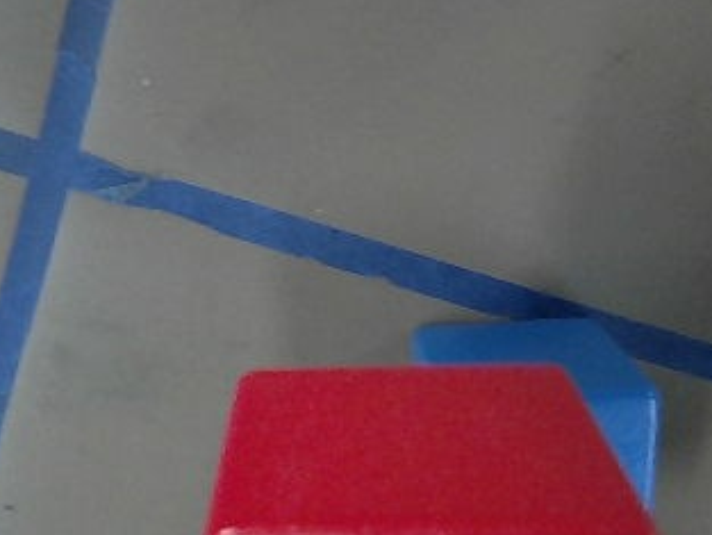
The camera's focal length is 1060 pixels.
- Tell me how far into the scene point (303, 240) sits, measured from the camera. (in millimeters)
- 267 mm.
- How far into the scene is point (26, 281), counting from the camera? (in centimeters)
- 26.4 cm.
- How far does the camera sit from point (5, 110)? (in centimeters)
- 25.2 cm.
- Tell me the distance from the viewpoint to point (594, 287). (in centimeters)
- 27.7 cm.
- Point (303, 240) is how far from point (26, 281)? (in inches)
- 2.8 in.
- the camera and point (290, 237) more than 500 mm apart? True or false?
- False.
